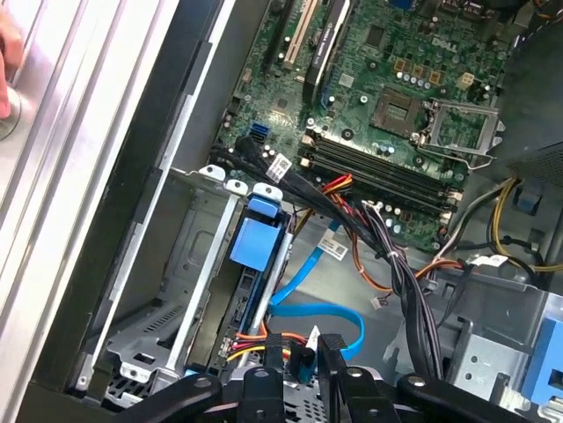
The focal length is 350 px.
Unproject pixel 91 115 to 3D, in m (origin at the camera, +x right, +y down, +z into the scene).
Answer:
(-0.198, -0.106, 0.367)

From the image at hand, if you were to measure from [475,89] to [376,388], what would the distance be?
13.61 inches

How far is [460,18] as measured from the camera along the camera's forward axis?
1.151ft

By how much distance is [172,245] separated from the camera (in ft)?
1.124

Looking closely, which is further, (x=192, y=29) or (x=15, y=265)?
(x=15, y=265)

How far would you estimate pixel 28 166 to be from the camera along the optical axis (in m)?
0.365

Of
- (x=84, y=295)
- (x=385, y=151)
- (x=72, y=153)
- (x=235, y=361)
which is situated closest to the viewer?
(x=84, y=295)

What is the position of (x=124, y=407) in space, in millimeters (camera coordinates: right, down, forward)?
(-83, 103, 186)

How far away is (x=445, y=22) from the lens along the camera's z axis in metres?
0.351

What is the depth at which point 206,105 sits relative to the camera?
0.275 meters

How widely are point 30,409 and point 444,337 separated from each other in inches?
11.99

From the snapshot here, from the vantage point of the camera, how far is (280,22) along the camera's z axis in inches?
13.57

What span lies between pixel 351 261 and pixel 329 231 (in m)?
0.072

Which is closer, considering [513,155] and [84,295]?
[84,295]

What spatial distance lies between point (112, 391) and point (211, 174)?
0.132 metres

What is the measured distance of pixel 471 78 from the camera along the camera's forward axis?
13.36 inches

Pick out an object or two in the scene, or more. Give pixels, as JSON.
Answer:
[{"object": "blue wire", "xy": [299, 274]}]

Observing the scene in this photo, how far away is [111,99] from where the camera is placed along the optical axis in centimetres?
36.7
